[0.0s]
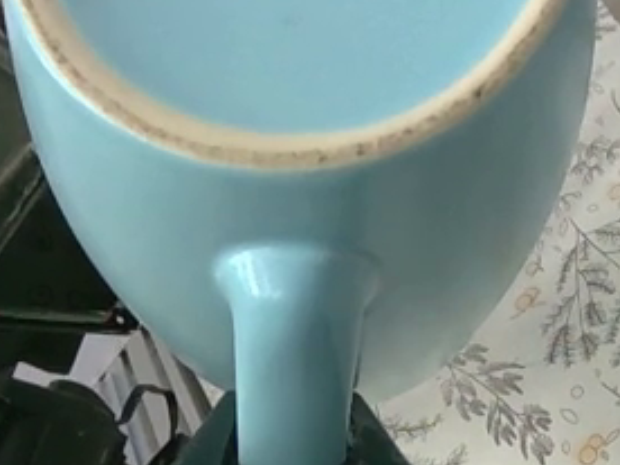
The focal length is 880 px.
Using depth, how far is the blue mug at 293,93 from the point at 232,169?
0.009 meters
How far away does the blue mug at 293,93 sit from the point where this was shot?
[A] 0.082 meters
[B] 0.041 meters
[A] 0.082 meters
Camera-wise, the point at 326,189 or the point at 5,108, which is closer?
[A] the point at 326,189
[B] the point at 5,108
[A] the point at 326,189
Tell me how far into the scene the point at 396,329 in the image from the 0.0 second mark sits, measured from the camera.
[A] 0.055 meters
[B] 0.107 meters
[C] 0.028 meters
[B] 0.107 meters
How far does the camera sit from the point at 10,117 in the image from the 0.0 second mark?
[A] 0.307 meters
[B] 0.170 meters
[B] 0.170 meters
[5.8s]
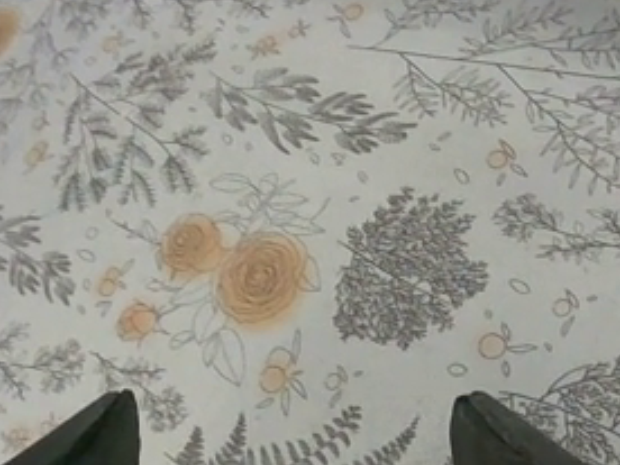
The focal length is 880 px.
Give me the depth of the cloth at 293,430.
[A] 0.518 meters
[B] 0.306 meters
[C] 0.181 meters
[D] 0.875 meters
[B] 0.306 meters
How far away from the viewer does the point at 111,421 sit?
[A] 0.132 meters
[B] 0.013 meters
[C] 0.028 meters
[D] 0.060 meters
[A] 0.132 meters
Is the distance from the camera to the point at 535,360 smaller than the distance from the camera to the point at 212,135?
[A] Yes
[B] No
[A] Yes
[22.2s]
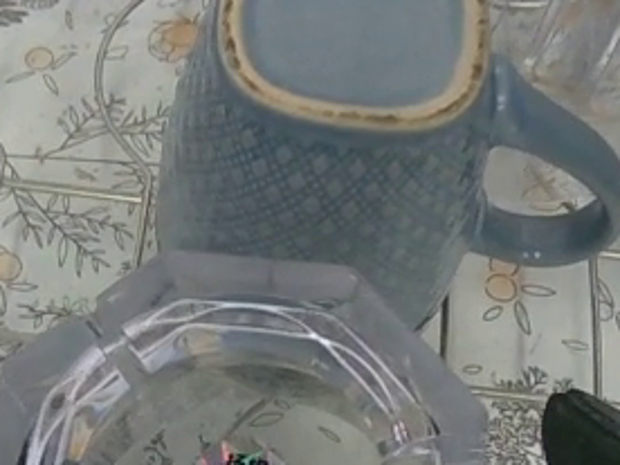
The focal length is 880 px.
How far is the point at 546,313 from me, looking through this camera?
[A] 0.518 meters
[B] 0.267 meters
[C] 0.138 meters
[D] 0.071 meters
[B] 0.267 meters
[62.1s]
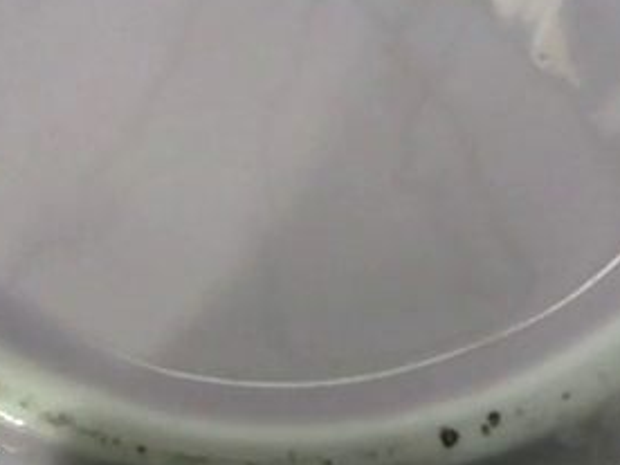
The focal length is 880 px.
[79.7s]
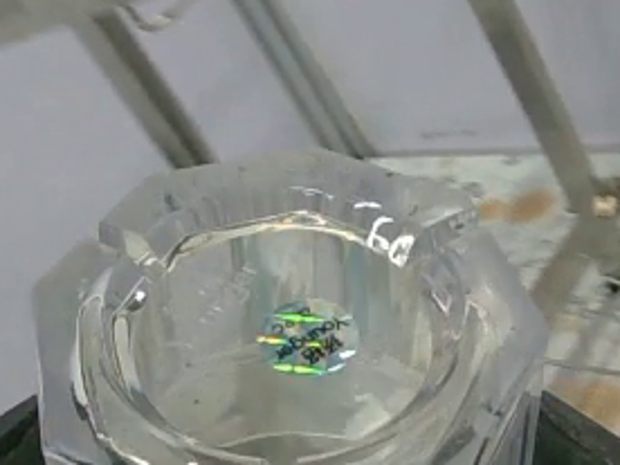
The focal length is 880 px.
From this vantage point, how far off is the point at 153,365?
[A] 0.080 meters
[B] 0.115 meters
[B] 0.115 meters
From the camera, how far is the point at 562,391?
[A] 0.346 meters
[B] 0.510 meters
[B] 0.510 meters
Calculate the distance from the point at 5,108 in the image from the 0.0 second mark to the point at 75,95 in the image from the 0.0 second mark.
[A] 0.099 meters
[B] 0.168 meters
[A] 0.099 meters
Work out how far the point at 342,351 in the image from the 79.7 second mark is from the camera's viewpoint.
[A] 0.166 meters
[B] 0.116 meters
[B] 0.116 meters
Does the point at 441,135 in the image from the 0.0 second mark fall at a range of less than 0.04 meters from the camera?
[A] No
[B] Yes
[A] No
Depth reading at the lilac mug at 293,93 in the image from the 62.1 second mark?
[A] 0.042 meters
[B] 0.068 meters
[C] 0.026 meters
[B] 0.068 meters
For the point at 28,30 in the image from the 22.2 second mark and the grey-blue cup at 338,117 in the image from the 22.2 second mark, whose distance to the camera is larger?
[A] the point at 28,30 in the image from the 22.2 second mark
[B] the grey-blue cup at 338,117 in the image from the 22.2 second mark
[A] the point at 28,30 in the image from the 22.2 second mark
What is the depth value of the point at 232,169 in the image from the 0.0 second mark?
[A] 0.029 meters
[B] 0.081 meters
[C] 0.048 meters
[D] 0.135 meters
[B] 0.081 meters
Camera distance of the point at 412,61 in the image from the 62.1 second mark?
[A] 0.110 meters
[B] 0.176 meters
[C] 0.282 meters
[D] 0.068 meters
[D] 0.068 meters
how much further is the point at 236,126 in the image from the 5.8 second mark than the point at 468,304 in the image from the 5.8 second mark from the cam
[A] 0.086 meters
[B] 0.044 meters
[A] 0.086 meters
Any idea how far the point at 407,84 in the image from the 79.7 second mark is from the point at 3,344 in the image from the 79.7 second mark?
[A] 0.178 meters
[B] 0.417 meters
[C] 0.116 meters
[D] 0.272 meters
[B] 0.417 meters
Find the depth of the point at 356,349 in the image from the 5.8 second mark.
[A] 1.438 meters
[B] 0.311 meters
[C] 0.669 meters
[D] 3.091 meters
[B] 0.311 meters
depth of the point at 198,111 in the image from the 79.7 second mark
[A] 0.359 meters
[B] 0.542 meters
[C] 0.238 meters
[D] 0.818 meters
[D] 0.818 meters
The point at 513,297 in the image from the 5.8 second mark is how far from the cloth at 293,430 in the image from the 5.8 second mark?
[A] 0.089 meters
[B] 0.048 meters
[A] 0.089 meters
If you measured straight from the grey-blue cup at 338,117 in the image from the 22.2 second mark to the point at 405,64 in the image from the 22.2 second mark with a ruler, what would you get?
0.015 meters
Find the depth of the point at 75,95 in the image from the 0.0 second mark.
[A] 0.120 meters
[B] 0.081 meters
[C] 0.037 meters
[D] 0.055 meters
[B] 0.081 meters
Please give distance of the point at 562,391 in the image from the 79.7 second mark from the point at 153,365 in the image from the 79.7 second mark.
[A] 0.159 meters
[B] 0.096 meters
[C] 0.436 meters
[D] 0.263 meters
[C] 0.436 meters
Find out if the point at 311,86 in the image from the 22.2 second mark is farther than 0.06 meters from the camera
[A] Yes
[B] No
[A] Yes
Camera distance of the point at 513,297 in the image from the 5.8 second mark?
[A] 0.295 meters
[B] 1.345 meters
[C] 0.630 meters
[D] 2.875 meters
[A] 0.295 meters
